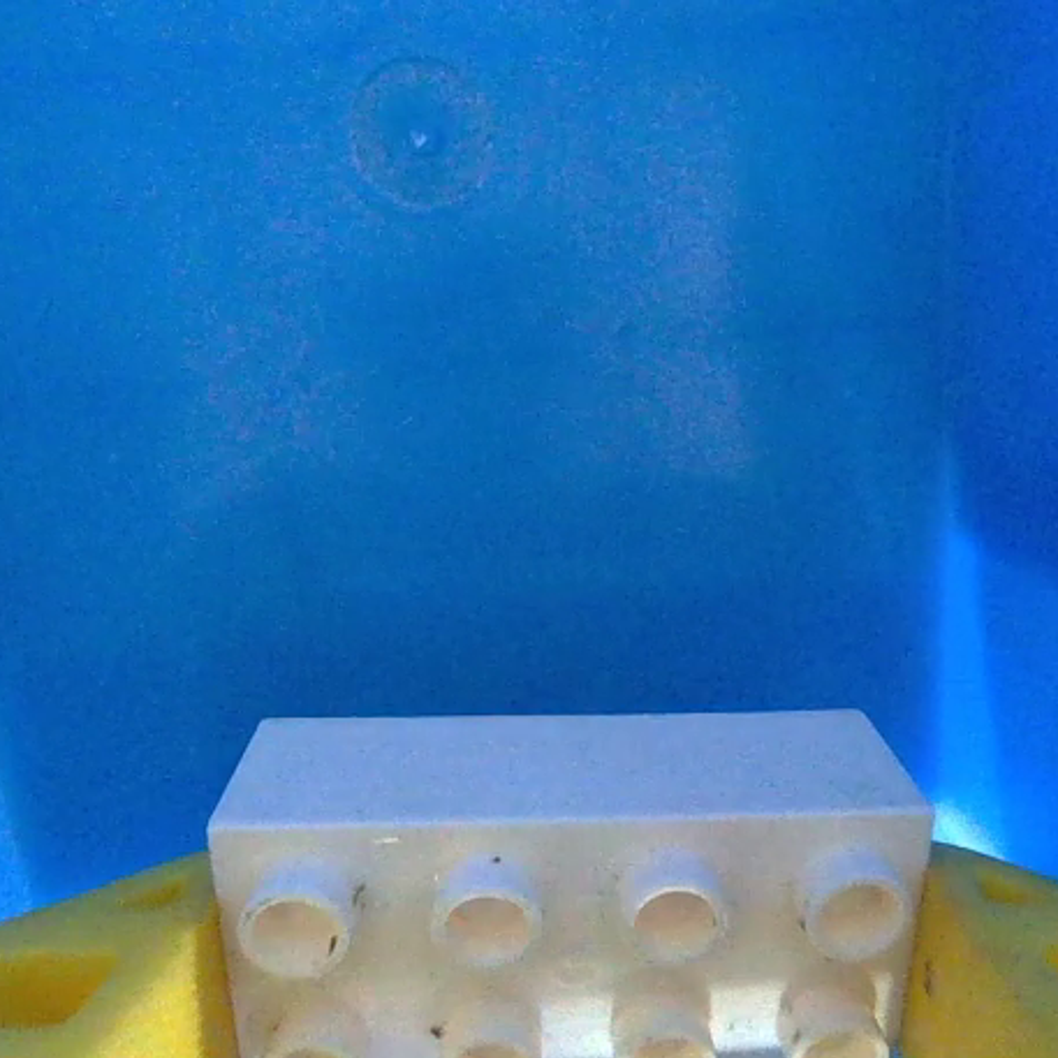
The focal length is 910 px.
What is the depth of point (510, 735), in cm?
9.2
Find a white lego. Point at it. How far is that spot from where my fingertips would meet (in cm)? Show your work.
Where the fingertips would meet: pixel (573, 902), depth: about 9.3 cm
White lego: pixel (482, 913), depth: about 7.9 cm
Ahead = object depth - fingertip depth = 7.9 - 9.3 = -1.4 cm
Right of the fingertips: about -0.8 cm
Down from the fingertips: about -0.4 cm
Total distance = sqrt(ahead^2 + right^2 + down^2) = sqrt((-1.4)^2 + (-0.8)^2 + (-0.4)^2) = 1.7 cm
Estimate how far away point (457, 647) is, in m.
0.115
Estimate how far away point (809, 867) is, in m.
0.081
